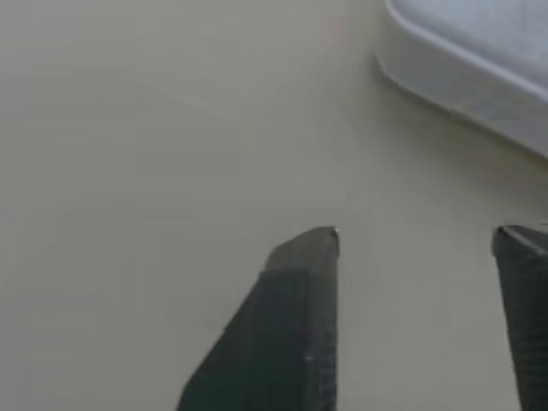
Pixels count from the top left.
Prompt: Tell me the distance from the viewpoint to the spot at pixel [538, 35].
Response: 15.2 centimetres

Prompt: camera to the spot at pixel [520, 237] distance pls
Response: 8.9 centimetres

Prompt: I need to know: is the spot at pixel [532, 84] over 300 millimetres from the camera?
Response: No

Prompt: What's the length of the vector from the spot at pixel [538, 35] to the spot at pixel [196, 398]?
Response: 12.7 centimetres

